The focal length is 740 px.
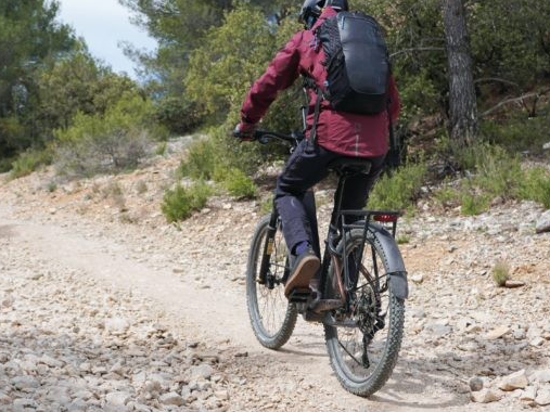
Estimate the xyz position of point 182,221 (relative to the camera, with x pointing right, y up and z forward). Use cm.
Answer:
(-139, -24, 1111)

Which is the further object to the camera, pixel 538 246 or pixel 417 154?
pixel 417 154

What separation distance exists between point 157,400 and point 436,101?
29.7ft

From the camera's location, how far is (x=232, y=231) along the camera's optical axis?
10123 mm

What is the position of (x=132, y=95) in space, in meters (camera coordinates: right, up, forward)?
(-4.89, 3.79, 25.23)

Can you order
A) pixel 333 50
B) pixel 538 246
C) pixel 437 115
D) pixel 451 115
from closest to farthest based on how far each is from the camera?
1. pixel 333 50
2. pixel 538 246
3. pixel 451 115
4. pixel 437 115

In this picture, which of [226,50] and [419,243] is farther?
[226,50]

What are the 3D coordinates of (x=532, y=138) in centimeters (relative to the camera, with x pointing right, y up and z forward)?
(421, 111, 1210)

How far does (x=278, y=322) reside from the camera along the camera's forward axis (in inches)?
212

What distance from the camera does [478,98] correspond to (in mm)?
16242

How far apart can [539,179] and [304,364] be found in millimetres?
4666

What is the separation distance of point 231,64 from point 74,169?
5862mm

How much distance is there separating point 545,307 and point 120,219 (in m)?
7.76

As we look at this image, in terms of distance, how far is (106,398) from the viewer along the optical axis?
4.03 meters

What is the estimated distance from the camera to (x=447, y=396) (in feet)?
14.1

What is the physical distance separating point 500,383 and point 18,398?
2.75 m

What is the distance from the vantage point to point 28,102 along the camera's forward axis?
3214 centimetres

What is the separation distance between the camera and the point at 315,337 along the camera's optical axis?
17.8 feet

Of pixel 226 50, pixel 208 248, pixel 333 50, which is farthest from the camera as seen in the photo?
pixel 226 50

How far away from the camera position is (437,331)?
5555mm

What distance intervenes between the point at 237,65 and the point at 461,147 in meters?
5.34

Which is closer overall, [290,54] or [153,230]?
[290,54]

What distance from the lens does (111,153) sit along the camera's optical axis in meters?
17.7
